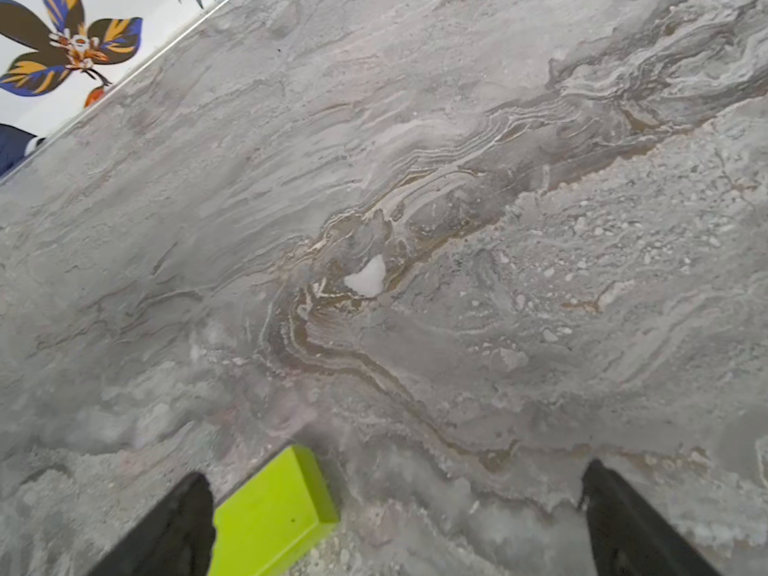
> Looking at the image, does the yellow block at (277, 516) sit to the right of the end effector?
No.
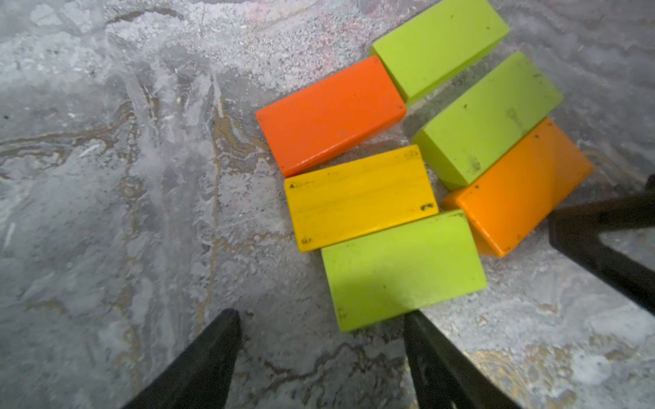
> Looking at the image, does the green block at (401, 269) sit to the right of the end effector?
Yes.
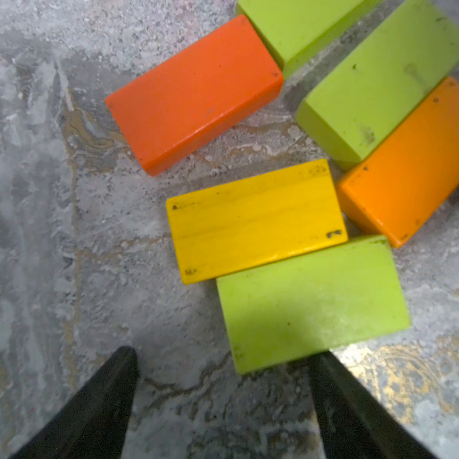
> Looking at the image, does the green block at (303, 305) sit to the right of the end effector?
Yes.
